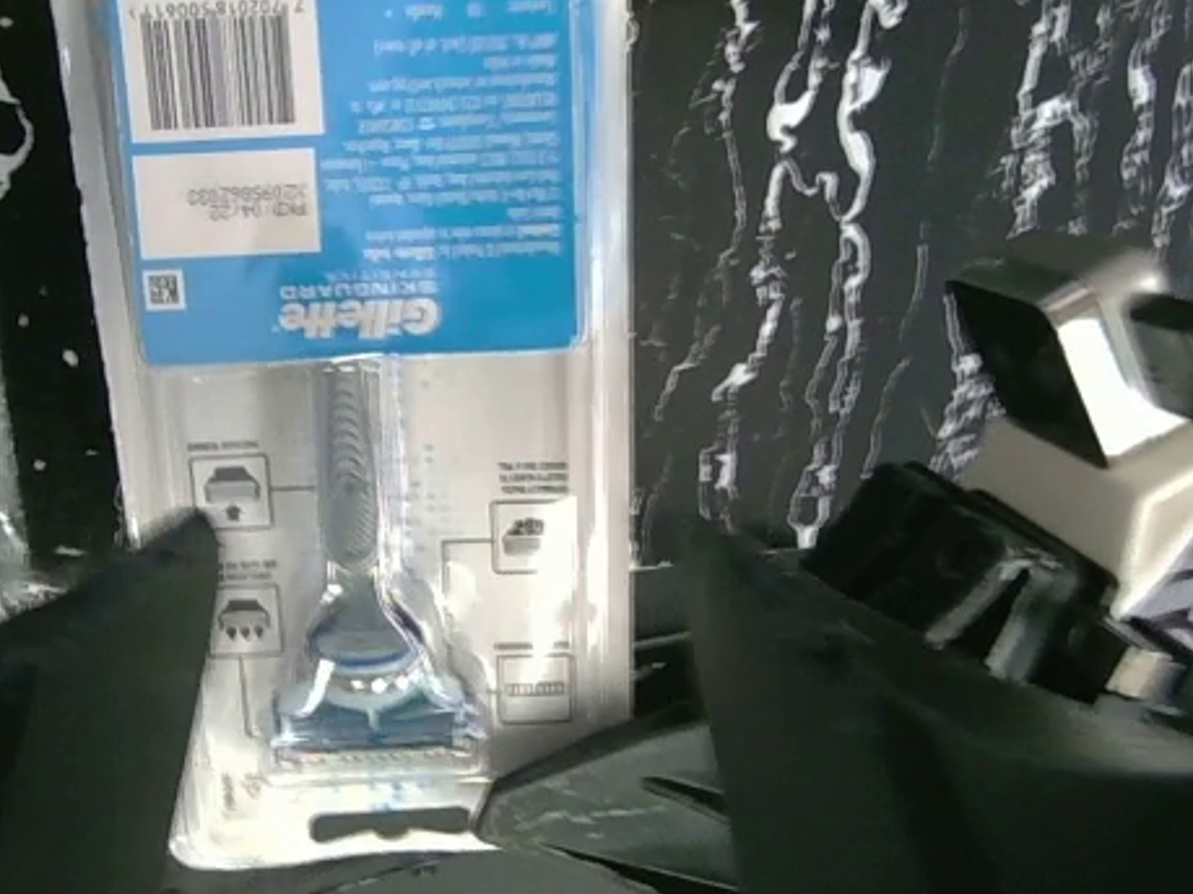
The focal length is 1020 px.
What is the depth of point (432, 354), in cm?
19.4
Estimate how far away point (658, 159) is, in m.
0.358
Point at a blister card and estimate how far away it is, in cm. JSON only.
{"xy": [346, 110], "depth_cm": 18.2}
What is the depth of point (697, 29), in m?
0.354
